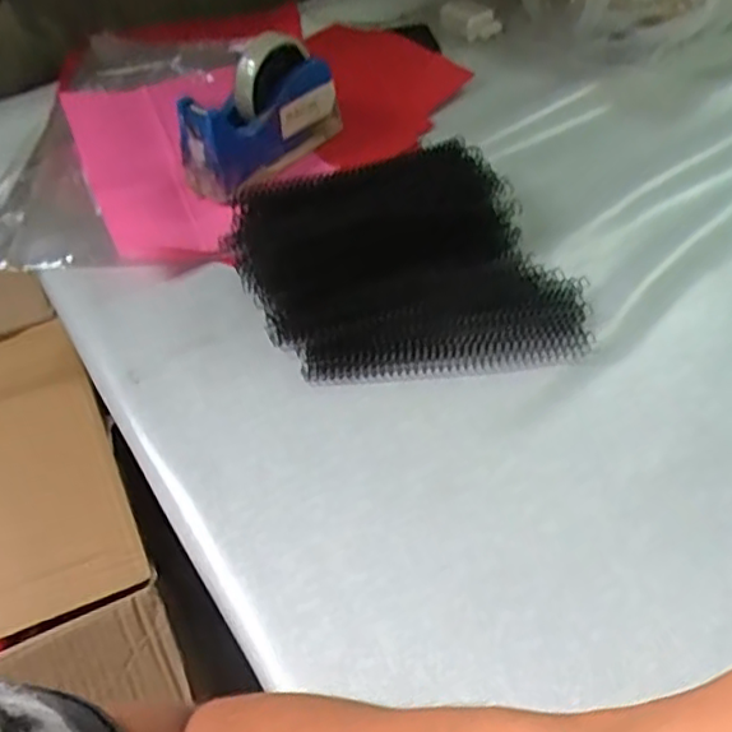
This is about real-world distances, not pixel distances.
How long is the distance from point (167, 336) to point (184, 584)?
0.218m

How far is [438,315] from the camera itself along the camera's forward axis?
0.575m

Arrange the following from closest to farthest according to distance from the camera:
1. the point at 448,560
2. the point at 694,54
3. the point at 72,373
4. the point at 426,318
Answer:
the point at 448,560 → the point at 426,318 → the point at 72,373 → the point at 694,54

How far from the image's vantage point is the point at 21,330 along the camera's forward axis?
747mm

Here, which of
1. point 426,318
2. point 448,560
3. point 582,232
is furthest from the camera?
point 582,232

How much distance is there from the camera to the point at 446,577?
463 millimetres

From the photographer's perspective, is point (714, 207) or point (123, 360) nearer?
point (123, 360)

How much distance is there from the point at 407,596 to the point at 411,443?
10.6cm

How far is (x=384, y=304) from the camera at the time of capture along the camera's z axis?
22.79 inches

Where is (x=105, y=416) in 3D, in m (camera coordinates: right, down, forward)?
(-0.231, 0.045, 0.667)

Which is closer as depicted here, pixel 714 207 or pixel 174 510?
pixel 174 510

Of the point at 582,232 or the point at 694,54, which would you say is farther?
the point at 694,54

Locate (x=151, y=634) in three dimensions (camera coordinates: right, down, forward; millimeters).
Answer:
(-166, 208, 583)

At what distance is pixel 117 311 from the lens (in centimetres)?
60.6

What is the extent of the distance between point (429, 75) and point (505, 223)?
10.04 inches

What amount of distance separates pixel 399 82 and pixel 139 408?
43.9 cm

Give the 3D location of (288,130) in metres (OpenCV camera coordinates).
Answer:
(-0.074, -0.224, 0.718)

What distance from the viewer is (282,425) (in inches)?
20.87

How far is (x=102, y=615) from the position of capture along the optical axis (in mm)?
567

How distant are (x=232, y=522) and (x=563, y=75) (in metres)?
0.605

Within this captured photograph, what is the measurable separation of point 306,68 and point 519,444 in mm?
414

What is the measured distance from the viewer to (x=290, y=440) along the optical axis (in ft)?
1.700

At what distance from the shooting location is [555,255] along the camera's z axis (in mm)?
622
